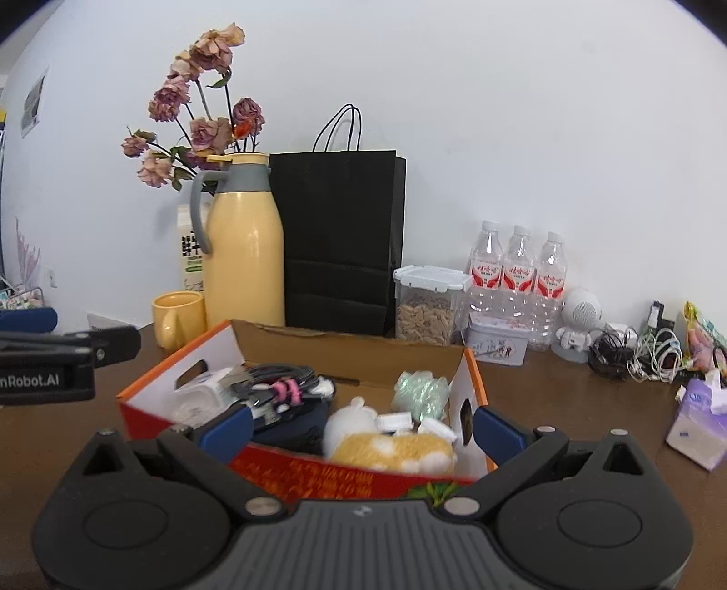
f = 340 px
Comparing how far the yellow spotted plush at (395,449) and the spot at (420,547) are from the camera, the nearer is the spot at (420,547).
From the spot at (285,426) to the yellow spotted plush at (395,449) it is 96 mm.
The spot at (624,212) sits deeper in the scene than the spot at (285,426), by 219 mm.
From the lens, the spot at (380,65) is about 530 mm away.
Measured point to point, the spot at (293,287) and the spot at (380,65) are 491 mm apart.
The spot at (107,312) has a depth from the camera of 998 mm.
